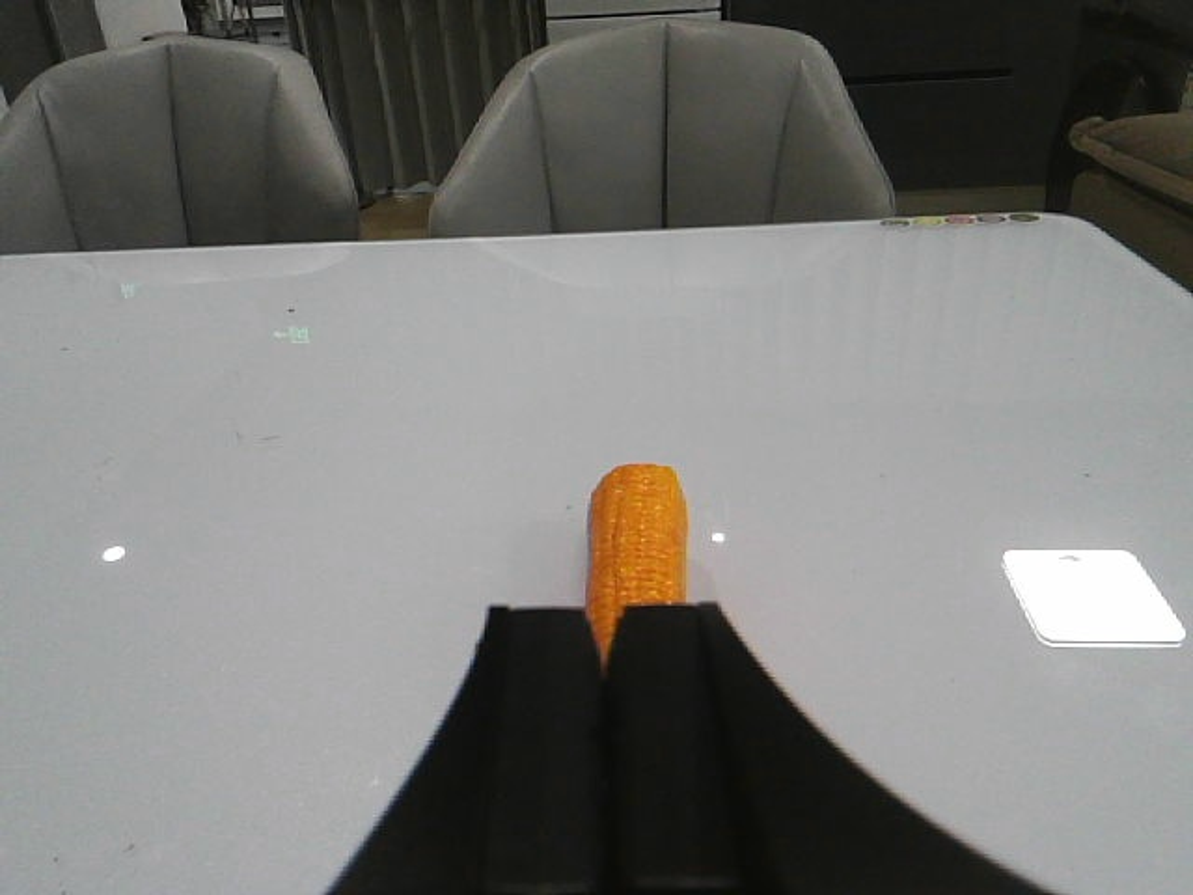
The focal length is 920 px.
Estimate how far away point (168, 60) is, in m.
1.150
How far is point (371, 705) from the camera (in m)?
0.350
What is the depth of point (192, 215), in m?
1.177
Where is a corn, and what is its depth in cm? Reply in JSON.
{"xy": [636, 541], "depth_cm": 35.8}
